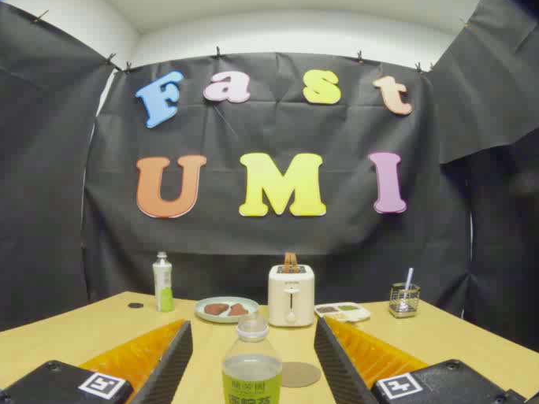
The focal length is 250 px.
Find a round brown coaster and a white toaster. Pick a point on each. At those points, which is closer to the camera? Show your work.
Round brown coaster: pixel (299, 374), depth ≈ 35.8 cm
White toaster: pixel (291, 294), depth ≈ 61.9 cm
Comparison: 35.8 < 61.9
Closer: round brown coaster
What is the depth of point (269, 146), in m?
1.00
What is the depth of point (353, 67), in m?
1.01
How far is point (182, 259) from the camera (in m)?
0.95
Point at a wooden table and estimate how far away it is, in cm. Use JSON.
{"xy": [61, 339], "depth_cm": 36.3}
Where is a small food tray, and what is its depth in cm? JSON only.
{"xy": [343, 312], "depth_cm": 67.7}
